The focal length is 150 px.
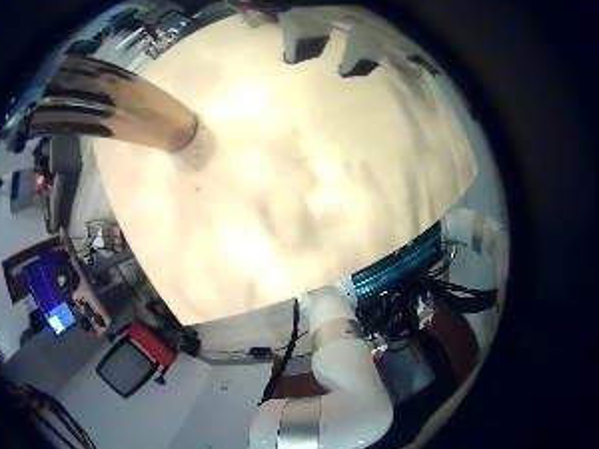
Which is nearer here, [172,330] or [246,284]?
[246,284]

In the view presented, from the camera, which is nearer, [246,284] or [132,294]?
[246,284]

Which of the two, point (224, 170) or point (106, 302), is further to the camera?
point (106, 302)

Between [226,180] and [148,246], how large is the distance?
0.278m

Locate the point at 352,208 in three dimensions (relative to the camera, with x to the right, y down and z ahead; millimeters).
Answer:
(97, -30, 286)

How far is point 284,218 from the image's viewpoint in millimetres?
275

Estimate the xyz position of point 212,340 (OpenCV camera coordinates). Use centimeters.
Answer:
(-85.9, 132.4, 116.7)

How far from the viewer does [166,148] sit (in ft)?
0.617

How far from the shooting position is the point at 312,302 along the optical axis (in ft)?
1.032

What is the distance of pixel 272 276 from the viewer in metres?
0.292

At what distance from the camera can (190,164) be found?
0.233 meters

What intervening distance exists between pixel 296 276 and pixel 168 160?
367 mm

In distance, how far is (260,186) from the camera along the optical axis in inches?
10.24

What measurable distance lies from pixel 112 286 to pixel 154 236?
2330mm

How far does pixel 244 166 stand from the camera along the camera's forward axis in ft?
0.822

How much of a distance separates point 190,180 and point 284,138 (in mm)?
196

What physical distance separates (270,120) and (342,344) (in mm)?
375

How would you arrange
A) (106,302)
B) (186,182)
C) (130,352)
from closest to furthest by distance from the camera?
(186,182) → (130,352) → (106,302)

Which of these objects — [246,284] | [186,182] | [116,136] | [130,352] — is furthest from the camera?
[130,352]

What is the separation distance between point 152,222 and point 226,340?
1.628 m

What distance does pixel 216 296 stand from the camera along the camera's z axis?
287mm

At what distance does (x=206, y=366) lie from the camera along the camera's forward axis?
3.498 ft

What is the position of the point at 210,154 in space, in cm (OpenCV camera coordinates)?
(-15.3, -14.0, 23.7)
